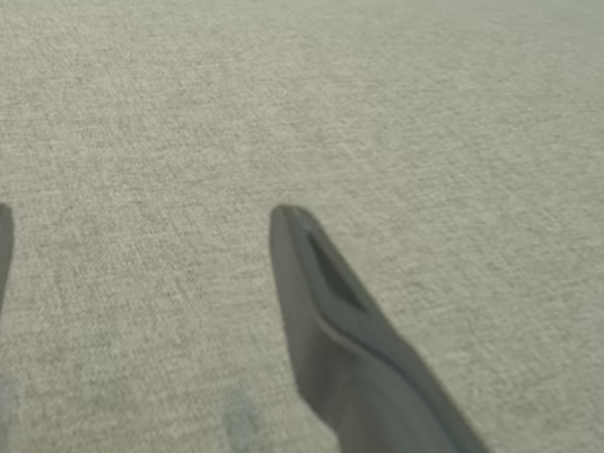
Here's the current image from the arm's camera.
Tell me how far into the scene the point at [428, 108] sits, measured from the camera. Measure in inches.
The point at [428, 108] sits about 9.8 inches away.
Depth check: which is nearer the camera, the point at [349, 75] or the point at [213, 112]?
Pretty sure it's the point at [213, 112].
the point at [34, 298] vs the point at [1, 138], which is further away
I think the point at [1, 138].
Camera distance of the point at [379, 9], in inches?
Estimated at 13.4 inches.
please estimate depth for the point at [544, 156]
Measure in inches.
9.5 inches, roughly.
